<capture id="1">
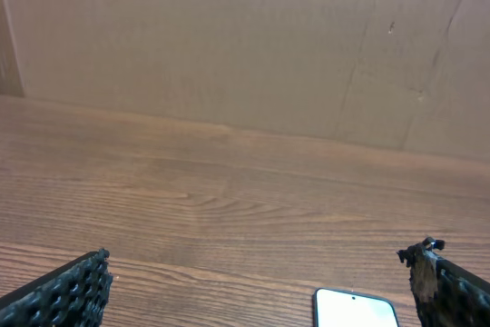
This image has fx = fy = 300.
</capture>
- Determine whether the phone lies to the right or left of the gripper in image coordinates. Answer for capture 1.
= right
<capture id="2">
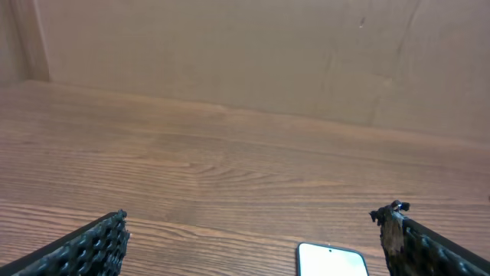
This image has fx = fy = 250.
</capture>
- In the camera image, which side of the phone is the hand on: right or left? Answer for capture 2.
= left
